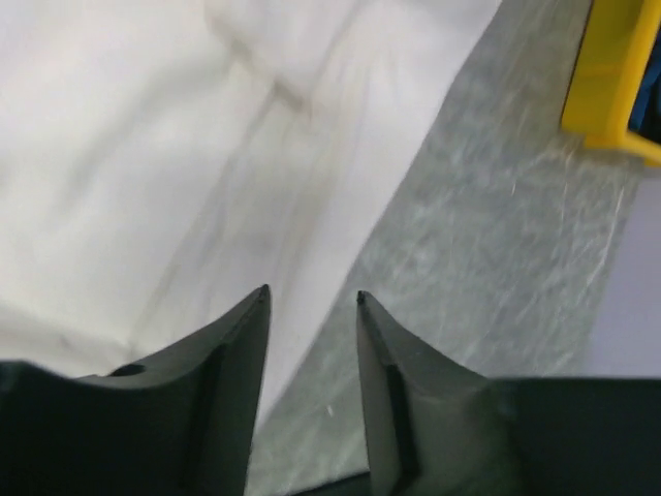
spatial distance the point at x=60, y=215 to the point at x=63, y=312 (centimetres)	5.2
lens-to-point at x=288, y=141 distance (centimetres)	25.3
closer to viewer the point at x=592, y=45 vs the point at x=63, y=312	point at x=63, y=312
